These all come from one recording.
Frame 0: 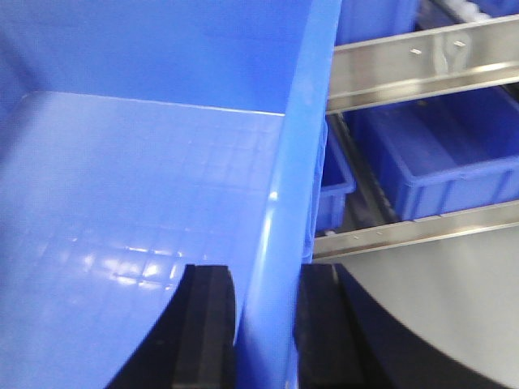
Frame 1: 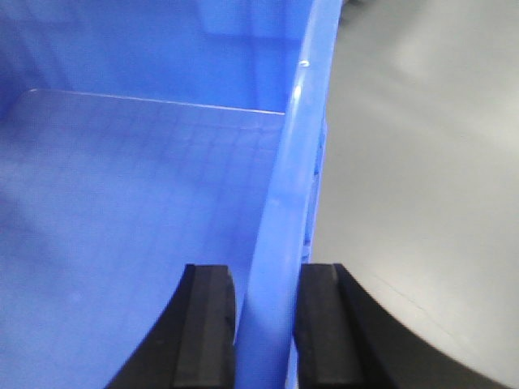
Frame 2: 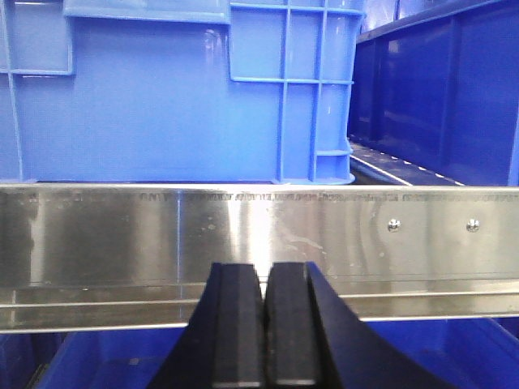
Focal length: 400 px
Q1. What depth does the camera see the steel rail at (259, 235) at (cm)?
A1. 27.6 centimeters

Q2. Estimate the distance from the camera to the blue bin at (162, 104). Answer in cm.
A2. 29.6 centimeters

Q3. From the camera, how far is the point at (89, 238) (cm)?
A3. 25.7 centimeters

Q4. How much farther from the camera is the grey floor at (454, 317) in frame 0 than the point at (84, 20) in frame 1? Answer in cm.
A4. 65.3 centimeters

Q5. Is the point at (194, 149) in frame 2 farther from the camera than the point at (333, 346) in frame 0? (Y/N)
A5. Y

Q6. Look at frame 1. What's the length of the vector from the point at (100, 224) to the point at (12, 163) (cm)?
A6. 11.4 centimeters

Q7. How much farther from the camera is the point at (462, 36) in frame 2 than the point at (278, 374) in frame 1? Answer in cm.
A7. 26.9 centimeters

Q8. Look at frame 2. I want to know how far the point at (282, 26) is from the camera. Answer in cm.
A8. 28.3 centimeters

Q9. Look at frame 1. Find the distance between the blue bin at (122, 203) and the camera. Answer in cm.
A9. 32.5 centimeters

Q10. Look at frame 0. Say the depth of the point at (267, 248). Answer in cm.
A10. 11.6 centimeters

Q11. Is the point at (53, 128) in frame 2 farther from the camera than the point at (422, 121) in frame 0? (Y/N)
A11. N

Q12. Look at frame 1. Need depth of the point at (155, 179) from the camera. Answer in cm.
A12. 32.8 centimeters

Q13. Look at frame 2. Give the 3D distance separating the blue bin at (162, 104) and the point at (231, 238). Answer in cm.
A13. 11.1 centimeters

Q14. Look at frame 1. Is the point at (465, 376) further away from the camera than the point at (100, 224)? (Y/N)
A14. N

